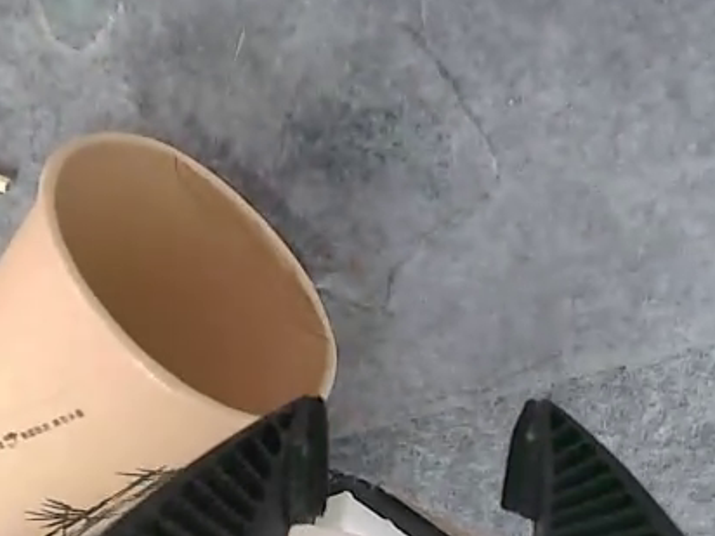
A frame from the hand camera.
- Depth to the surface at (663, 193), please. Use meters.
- 0.199 m
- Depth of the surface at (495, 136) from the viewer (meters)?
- 0.196 m
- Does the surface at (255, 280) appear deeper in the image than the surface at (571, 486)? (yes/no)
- yes
